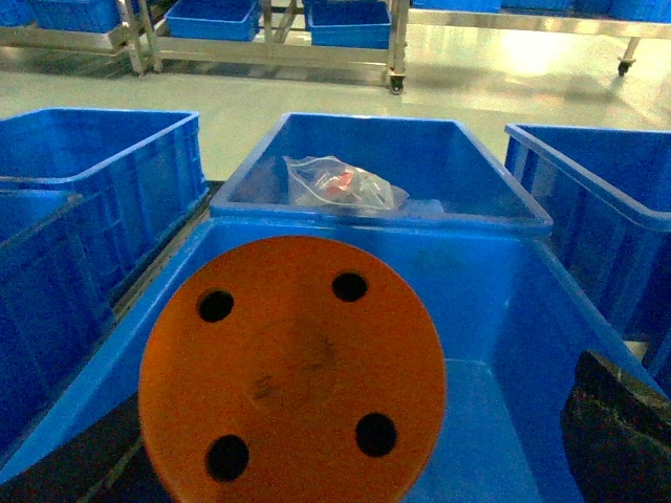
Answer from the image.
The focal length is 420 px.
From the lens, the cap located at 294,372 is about 6.6 centimeters away.
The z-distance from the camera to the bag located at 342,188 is 64.0 centimeters.
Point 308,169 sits 67.3 centimeters from the camera.
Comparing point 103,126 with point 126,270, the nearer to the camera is point 126,270.
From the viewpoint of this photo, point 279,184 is 66.7 centimeters away.
